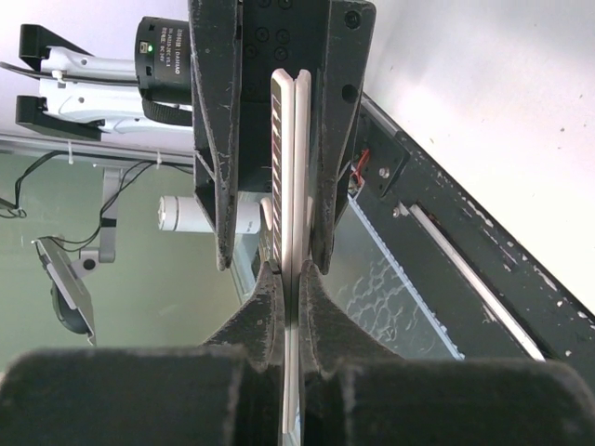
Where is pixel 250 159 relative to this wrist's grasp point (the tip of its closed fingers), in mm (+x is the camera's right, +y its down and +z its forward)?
(-23, -51, 63)

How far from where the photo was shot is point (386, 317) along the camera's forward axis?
50.5 cm

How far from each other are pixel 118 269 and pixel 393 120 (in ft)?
2.353

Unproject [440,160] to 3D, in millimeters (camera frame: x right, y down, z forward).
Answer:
(159, -70, 445)

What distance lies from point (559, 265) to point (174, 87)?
0.331 metres

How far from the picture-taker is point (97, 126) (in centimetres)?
43.5

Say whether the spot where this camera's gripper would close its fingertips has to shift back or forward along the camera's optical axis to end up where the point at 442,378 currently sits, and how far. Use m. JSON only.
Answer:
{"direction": "back", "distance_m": 0.117}

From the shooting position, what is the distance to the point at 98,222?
33.41 inches

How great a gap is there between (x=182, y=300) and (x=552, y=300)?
858mm

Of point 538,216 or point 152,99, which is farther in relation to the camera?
point 538,216

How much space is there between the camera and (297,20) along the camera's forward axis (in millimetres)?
186

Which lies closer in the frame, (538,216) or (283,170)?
(283,170)

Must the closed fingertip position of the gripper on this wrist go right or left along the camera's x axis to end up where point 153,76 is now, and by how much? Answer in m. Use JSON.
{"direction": "left", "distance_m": 0.095}

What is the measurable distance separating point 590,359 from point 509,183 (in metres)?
0.158

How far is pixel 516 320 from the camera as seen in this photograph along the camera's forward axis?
35.6 centimetres

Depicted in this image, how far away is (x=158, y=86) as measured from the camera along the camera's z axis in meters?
0.273

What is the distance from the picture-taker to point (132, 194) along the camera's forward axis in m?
0.836

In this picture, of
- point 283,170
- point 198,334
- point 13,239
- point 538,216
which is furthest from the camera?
point 198,334

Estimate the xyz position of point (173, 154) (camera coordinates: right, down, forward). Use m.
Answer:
(-0.251, -0.138, 0.809)

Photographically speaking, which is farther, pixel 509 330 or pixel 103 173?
pixel 103 173

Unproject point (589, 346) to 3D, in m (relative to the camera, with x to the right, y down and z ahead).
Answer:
(0.223, 0.094, 0.303)

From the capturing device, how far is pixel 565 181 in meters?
0.326

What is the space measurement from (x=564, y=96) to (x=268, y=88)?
0.899 ft

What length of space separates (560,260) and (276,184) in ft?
0.992

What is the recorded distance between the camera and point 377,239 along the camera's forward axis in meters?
0.528

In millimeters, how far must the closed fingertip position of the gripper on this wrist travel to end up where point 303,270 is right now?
20

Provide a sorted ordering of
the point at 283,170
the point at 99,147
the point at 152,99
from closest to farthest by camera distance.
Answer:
the point at 283,170 < the point at 152,99 < the point at 99,147
